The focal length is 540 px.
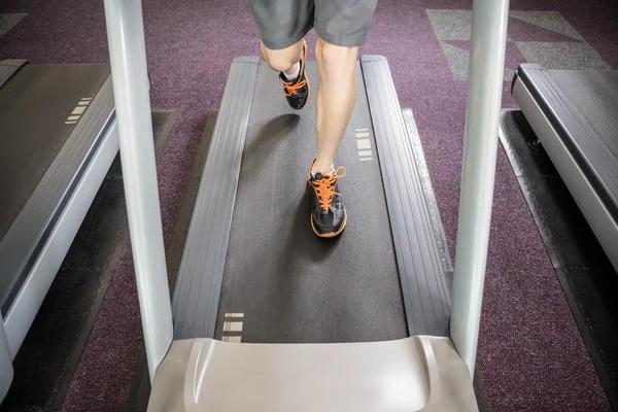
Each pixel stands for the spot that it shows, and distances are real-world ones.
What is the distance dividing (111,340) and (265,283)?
42 cm

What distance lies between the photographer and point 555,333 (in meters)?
1.40

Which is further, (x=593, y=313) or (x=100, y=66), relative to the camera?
(x=100, y=66)

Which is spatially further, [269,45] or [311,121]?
[311,121]

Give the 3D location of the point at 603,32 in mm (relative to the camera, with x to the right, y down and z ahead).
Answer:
(1603, -946, 2932)

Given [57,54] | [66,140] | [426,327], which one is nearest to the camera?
[426,327]

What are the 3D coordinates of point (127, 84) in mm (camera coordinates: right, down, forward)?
(-311, -207, 918)

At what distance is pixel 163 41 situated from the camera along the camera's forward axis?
2908 mm

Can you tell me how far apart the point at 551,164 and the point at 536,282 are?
0.64 meters

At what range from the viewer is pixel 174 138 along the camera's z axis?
2.14m

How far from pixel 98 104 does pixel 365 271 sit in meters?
1.19

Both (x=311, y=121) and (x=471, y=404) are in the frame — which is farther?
(x=311, y=121)

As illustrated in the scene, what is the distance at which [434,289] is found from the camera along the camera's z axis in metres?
1.35

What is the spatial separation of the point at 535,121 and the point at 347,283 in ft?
3.55

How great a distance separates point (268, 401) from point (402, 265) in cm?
56

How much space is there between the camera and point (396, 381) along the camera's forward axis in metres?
1.07

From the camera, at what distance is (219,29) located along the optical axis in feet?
9.95

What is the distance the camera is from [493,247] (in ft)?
5.43

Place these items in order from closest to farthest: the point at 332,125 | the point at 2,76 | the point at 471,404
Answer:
1. the point at 471,404
2. the point at 332,125
3. the point at 2,76

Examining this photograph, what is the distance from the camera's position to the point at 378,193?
66.7 inches

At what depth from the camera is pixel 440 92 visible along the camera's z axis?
2434 millimetres

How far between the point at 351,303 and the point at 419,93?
1378mm

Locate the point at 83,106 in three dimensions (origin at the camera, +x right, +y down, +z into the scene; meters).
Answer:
(-0.82, -0.36, 1.96)
